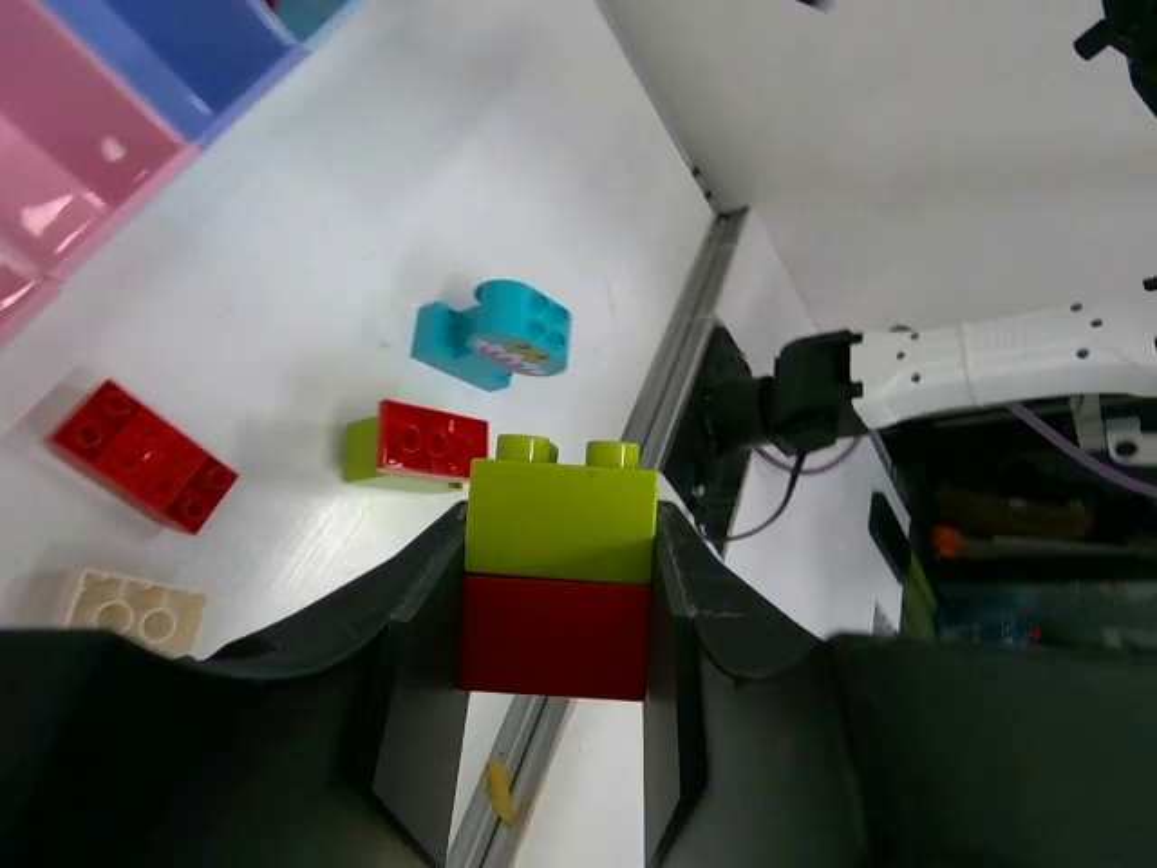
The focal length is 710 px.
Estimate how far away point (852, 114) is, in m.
0.688
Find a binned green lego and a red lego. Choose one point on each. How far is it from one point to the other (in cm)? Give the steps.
Binned green lego: pixel (545, 519), depth ≈ 12.0 cm
Red lego: pixel (114, 438), depth ≈ 27.2 cm
Difference across the image ≈ 17.4 cm
Depth difference = 27.2 − 12.0 = 15.2 cm
Total distance = √(difference across the image² + depth difference²) = √(17.4² + 15.2²) = 23.1 cm
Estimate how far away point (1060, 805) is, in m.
0.030
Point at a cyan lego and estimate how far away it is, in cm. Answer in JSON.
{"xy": [516, 333], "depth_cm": 37.3}
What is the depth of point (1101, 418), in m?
0.885
